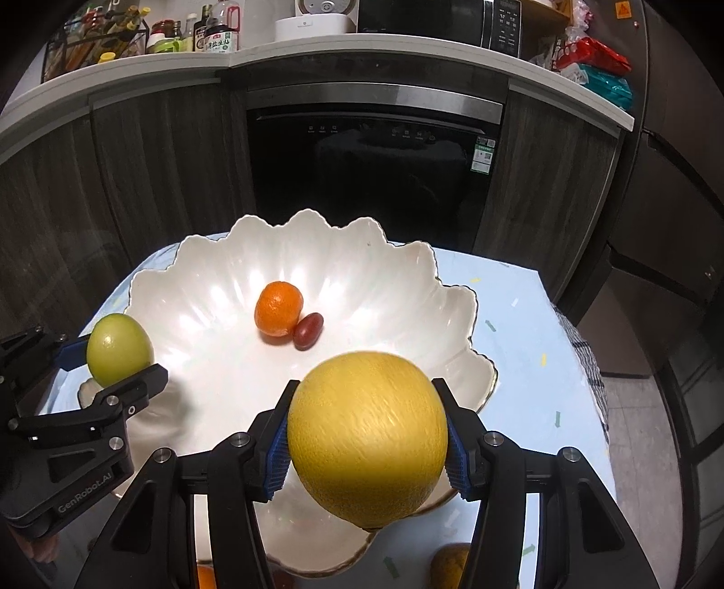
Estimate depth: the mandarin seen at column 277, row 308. 204mm or so.
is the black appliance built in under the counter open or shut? it's shut.
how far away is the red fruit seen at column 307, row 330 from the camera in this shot Close to 217mm.
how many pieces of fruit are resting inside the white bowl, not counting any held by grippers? there are two.
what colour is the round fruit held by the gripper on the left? yellowish green
